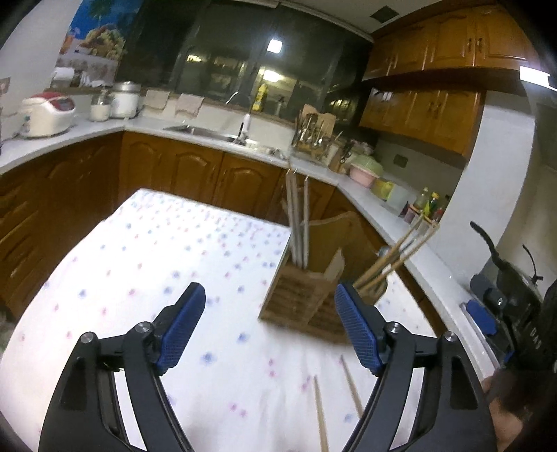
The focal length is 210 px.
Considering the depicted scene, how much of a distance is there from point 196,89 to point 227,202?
115.5 cm

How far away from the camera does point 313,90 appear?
1.58m

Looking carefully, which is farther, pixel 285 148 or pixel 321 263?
pixel 285 148

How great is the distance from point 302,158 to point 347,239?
4.579 feet

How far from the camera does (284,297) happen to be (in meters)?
0.28

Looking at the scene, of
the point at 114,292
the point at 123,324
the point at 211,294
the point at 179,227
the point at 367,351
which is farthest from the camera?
the point at 179,227

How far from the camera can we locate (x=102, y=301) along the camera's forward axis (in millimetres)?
221

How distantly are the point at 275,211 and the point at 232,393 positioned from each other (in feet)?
3.96

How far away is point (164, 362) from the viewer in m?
0.06

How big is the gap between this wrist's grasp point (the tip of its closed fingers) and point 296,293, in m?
0.15

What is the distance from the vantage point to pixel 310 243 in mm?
303

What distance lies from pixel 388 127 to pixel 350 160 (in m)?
0.47

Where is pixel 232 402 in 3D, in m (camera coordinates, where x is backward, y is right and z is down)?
(-0.182, -0.040, 0.198)

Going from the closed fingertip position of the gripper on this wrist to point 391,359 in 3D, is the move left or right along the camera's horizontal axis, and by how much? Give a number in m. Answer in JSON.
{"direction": "right", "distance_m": 0.043}

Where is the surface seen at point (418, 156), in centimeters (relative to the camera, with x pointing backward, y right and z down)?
(-123.1, 110.3, -52.8)

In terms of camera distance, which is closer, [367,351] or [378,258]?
[367,351]

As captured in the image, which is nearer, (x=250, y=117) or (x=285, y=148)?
(x=250, y=117)

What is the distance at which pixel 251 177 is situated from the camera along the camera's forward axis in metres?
1.25

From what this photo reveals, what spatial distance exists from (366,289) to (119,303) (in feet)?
1.13

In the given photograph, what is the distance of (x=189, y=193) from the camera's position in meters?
1.28

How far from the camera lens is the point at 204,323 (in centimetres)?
26.8

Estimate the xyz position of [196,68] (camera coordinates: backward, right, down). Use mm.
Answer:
(-1439, -641, -1429)

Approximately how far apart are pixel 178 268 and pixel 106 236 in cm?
16.4

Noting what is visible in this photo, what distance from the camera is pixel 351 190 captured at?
1.22 m

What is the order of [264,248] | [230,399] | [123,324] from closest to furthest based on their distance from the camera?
[230,399]
[123,324]
[264,248]

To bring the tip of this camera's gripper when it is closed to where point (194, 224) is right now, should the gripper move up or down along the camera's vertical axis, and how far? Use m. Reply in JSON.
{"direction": "up", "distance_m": 0.046}

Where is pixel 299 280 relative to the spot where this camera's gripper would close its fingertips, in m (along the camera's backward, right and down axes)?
(-0.131, 0.039, 0.029)
